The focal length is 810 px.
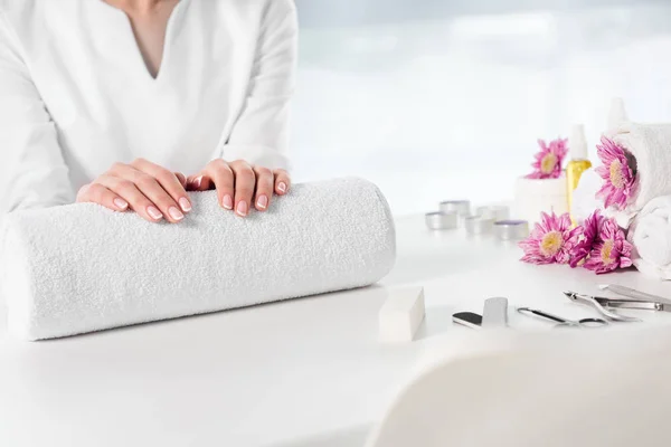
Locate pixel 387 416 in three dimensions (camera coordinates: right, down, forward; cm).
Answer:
(2, 8, 32)

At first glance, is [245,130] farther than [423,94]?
No

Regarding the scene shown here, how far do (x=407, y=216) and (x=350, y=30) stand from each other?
1956mm

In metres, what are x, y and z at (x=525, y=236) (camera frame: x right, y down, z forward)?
(0.30, 0.02, 1.27)

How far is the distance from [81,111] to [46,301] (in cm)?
66

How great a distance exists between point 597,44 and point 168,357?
3.11m

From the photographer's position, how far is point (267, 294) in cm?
92

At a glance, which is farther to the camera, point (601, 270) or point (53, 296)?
point (601, 270)

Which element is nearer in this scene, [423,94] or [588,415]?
[588,415]

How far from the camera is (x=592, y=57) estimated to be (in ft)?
11.4

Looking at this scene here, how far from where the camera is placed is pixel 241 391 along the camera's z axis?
62 centimetres

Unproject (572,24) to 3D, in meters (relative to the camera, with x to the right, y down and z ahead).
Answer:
(1.01, -0.85, 3.45)

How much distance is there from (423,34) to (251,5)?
6.83 feet

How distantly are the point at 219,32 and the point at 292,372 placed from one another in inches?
39.4

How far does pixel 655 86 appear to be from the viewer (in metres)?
3.50

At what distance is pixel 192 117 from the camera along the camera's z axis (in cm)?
149

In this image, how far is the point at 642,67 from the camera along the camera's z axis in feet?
11.4

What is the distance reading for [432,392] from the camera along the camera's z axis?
0.31m

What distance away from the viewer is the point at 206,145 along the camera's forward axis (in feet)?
4.98

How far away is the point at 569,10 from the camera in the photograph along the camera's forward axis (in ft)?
11.3

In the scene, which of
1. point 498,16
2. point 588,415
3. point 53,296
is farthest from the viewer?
point 498,16

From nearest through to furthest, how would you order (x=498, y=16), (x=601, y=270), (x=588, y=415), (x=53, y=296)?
(x=588, y=415) < (x=53, y=296) < (x=601, y=270) < (x=498, y=16)

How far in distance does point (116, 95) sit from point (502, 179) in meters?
2.39
